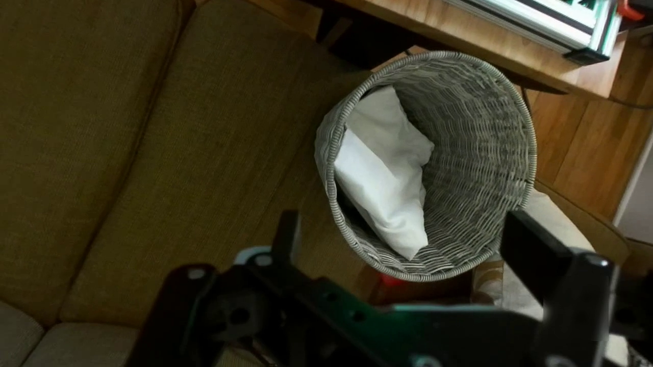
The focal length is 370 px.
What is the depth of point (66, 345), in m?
0.60
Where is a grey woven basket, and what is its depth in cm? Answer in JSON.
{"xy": [463, 105], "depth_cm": 53.0}
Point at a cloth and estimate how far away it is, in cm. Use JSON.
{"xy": [375, 185], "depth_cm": 46.3}
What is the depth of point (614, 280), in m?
0.10
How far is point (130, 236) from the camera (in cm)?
64.3
